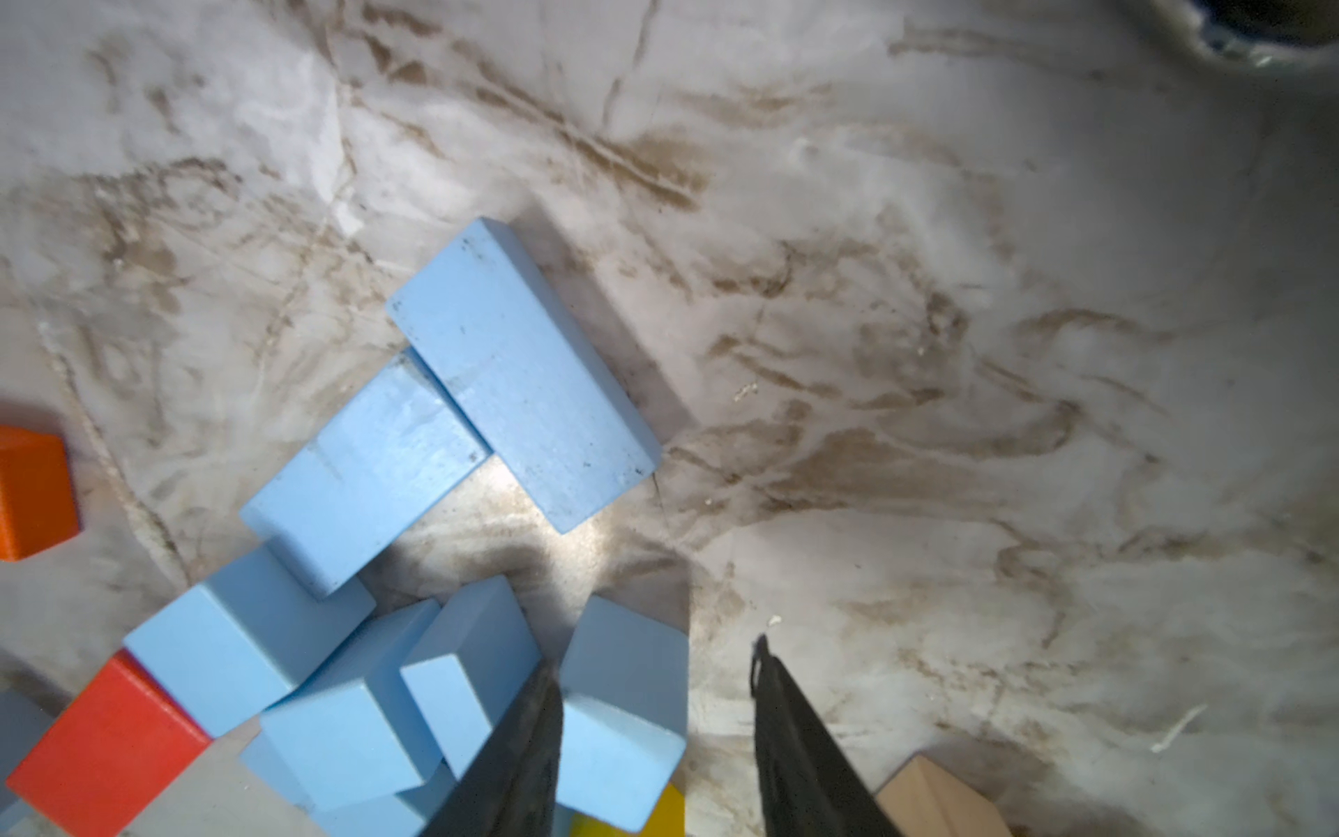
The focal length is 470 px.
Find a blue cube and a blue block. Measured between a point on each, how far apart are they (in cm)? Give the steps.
Blue cube: pixel (244, 635), depth ~ 10.2 cm
Blue block: pixel (481, 315), depth ~ 9.6 cm
Difference in the image plane ~ 8.4 cm
Depth difference = 10.2 - 9.6 = 0.6 cm
Total distance = sqrt(difference in the image plane**2 + depth difference**2) = sqrt(8.4**2 + 0.6**2) = 8.4 cm
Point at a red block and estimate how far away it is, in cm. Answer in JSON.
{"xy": [123, 742], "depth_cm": 11.3}
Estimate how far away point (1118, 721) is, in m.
0.12
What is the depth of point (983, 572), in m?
0.12
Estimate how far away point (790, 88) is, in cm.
9.5
